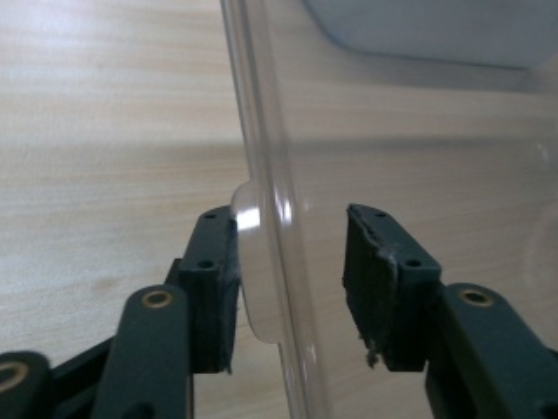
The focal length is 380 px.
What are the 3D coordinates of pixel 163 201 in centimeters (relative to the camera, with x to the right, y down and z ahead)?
(-4.8, -0.3, 15.6)

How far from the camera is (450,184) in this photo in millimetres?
264

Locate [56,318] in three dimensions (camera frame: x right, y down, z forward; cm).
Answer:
(-7.2, 3.5, 11.8)

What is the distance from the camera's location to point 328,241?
0.194 meters

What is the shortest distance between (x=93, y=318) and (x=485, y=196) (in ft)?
0.866

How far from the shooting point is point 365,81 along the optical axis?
0.908ft

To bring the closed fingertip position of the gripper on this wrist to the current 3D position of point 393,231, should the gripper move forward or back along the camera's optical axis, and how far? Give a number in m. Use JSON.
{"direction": "back", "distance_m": 0.023}

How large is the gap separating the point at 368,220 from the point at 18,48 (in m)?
0.171

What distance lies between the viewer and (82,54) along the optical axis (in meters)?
0.176

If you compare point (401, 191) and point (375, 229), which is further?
point (401, 191)

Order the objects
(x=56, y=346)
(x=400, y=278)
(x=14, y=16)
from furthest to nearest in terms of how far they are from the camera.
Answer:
(x=14, y=16) → (x=56, y=346) → (x=400, y=278)

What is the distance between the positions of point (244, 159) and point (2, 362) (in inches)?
5.73

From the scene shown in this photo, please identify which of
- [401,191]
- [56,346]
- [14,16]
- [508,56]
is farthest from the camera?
[508,56]

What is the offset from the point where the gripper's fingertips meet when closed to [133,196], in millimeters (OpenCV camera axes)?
(-64, -13, 38)

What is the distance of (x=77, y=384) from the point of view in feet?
0.208

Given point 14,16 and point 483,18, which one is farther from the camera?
point 483,18

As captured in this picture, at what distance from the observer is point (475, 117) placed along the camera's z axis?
32.6cm

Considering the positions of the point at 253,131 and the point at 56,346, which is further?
the point at 253,131

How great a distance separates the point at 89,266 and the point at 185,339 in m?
0.088

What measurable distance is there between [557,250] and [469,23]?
0.185 m

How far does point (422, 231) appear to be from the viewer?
228 millimetres

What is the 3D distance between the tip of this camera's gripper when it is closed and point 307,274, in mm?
70

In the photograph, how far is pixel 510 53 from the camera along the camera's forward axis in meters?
0.360

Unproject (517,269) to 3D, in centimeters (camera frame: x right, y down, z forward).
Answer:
(15.4, 3.9, 25.0)

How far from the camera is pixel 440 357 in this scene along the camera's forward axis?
0.238 ft

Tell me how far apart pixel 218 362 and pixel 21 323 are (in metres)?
0.077

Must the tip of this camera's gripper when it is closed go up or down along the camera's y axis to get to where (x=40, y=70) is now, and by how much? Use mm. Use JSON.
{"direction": "up", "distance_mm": 69}
